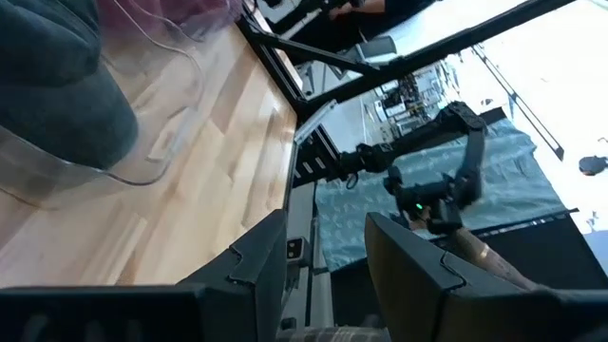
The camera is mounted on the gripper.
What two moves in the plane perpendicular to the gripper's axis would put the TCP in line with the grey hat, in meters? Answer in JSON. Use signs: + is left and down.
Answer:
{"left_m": 0.194, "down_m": -0.021}
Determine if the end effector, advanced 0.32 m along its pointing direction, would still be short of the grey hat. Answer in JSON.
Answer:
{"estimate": false}
